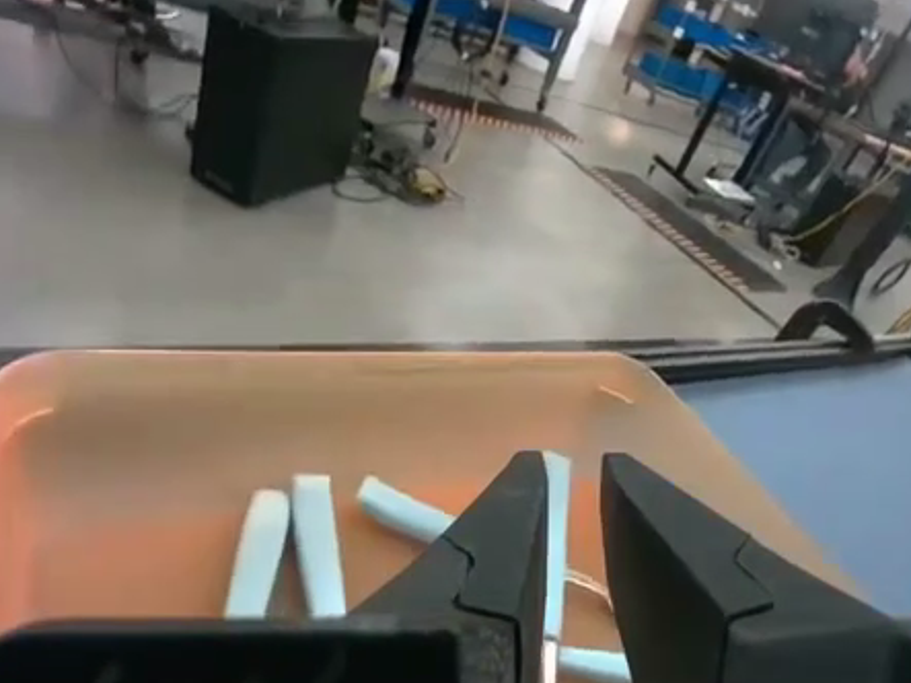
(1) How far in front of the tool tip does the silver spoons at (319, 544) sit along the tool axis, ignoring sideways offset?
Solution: 0.107 meters
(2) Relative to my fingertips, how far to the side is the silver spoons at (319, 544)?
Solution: 0.081 meters left
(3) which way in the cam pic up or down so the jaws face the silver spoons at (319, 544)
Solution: down
